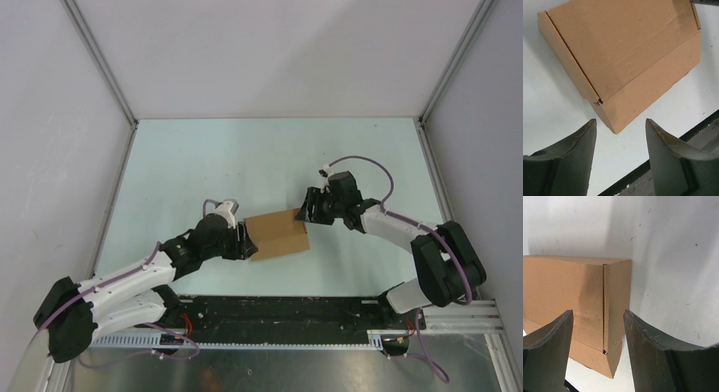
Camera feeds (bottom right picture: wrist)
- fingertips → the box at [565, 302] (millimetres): 57
